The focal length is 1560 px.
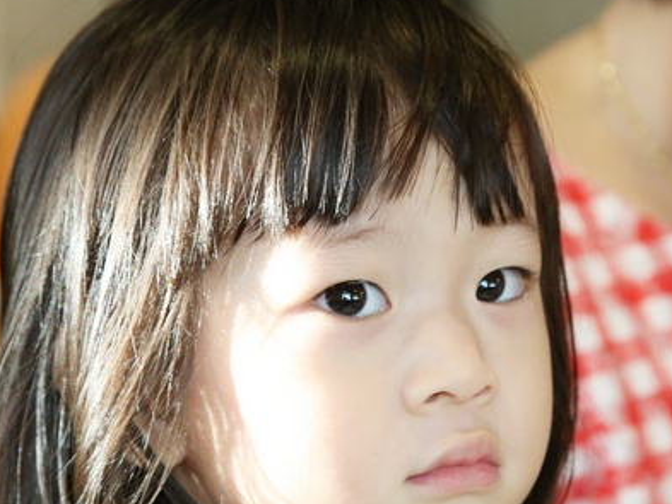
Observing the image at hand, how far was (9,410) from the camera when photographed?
0.66 m

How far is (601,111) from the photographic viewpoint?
42.6 inches

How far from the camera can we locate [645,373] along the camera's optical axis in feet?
3.27

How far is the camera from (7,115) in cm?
257

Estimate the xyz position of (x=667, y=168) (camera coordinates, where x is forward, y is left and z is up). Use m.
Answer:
(1.09, -0.23, 0.06)

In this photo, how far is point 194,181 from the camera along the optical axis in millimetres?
611

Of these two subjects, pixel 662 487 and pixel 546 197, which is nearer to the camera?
pixel 546 197

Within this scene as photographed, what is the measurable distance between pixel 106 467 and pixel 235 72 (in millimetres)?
166

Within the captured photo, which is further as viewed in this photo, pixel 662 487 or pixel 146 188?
pixel 662 487

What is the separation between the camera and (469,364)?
1.92ft

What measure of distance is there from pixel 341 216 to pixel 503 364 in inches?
3.5

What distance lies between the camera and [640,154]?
1.09 meters

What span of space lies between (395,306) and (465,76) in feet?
0.36

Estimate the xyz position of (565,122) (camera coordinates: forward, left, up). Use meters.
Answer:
(1.06, -0.15, 0.09)

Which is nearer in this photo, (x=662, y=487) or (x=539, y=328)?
(x=539, y=328)

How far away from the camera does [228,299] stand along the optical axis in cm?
61

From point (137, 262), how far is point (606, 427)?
449mm

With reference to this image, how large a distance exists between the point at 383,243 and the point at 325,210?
3cm

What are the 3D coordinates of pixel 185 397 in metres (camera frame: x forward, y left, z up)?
(0.63, 0.06, -0.06)

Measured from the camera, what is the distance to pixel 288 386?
1.96 ft

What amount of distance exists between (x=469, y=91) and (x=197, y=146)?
12cm
